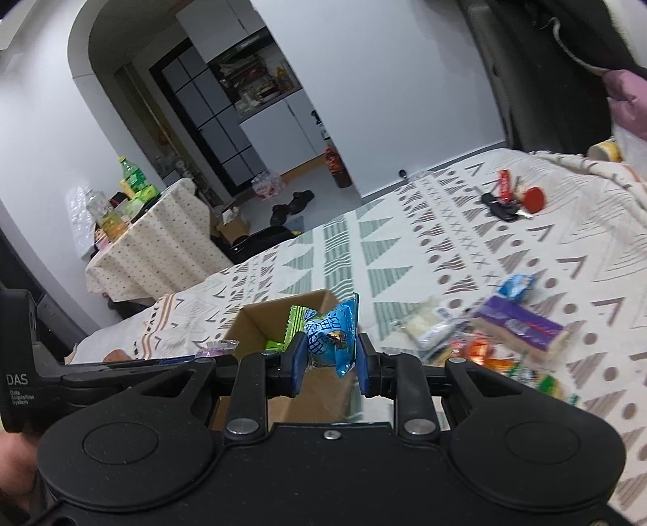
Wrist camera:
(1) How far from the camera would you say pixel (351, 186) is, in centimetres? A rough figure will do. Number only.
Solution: 203
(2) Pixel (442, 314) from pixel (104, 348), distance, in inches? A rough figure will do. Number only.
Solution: 45
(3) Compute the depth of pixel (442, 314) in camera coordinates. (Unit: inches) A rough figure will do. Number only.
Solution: 13
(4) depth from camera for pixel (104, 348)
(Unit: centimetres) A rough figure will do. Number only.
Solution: 87
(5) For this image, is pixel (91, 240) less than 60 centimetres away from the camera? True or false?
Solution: False.
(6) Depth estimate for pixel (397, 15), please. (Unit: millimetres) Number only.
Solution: 1065
